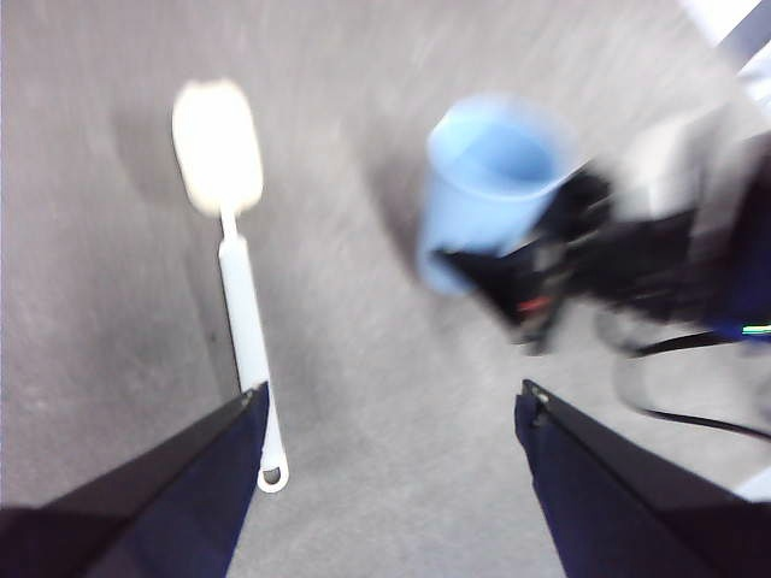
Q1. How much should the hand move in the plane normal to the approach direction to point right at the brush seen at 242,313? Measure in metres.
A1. Aligning the claw with the brush seen at 242,313 in the gripper's own frame takes 0.10 m left and 0.07 m down.

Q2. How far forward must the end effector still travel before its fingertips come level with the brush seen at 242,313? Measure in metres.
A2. Ignoring sideways offset, the brush seen at 242,313 is ahead of the fingertips along the approach axis by 0.22 m.

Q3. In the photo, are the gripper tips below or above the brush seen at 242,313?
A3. The gripper tips appear below the brush seen at 242,313 in the photo.

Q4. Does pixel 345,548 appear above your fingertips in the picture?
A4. No.

